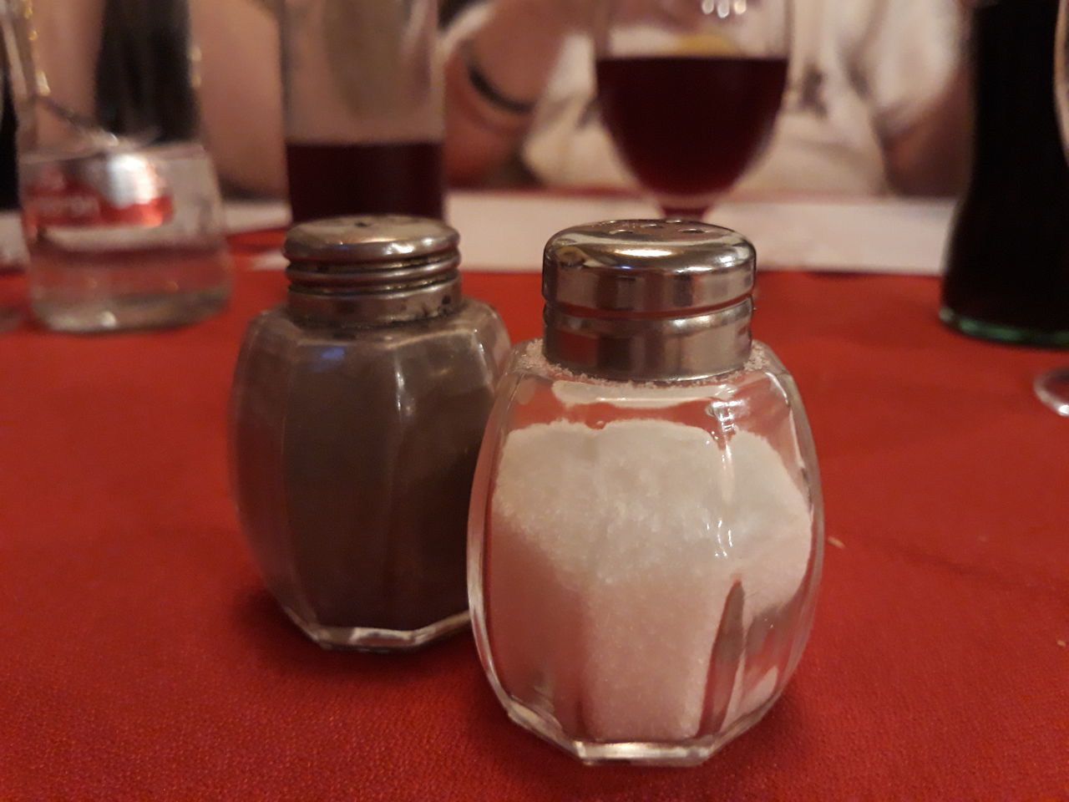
A gripper closing on the black bracelet needs an opening of about 0.4 inches.
Width-wise, the salt shaker at (644, 503) comes in at 2.1 inches.
Side to side, the width of the metal shaker cap at (649, 298) is about 1.2 inches.
End to end, the salt shaker at (644, 503) spans about 3.3 inches.
